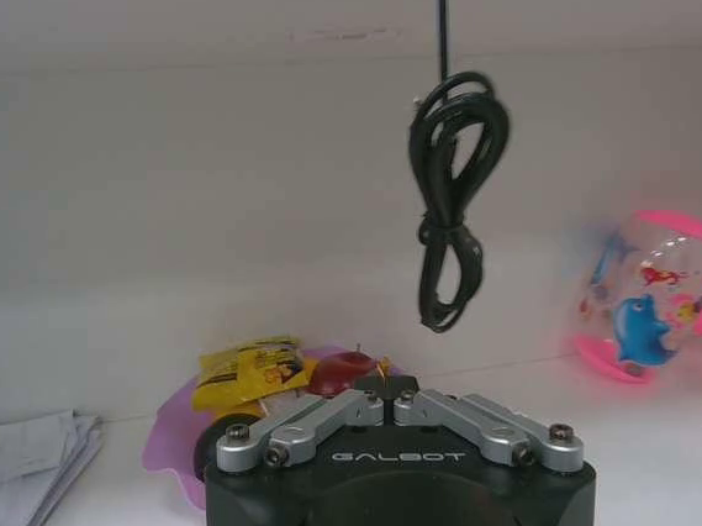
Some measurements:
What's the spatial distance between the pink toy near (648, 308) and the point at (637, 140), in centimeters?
17.1

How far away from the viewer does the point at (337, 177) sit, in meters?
0.444

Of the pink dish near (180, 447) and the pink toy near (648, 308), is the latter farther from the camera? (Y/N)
Y

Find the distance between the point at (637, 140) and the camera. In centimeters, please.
48.1

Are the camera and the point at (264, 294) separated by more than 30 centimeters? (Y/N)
Y

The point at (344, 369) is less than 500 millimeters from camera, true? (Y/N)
Y

